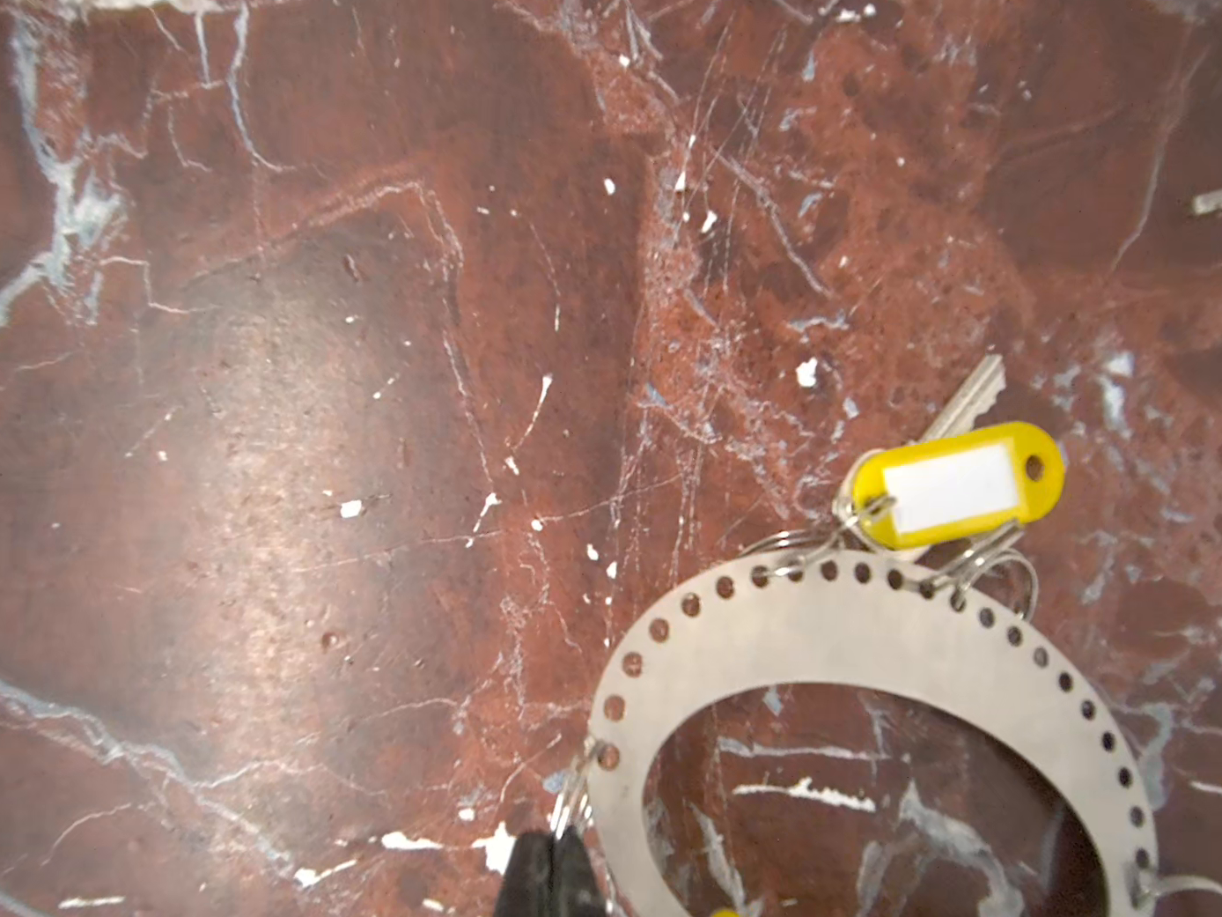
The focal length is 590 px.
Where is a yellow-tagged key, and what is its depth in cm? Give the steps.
Position in the image: (976, 480)
Edge pixels: (948, 438), (970, 535)
Apparent size = sqrt((970 - 948)^2 + (535 - 438)^2) = 99 px
True size ≈ 2.2 cm
Distance from the camera = focal length * true size / apparent size = 590 * 2.2 / 99 = 13.1 cm
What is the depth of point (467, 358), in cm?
14.6
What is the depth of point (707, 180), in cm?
14.7
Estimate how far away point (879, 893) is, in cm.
13.5
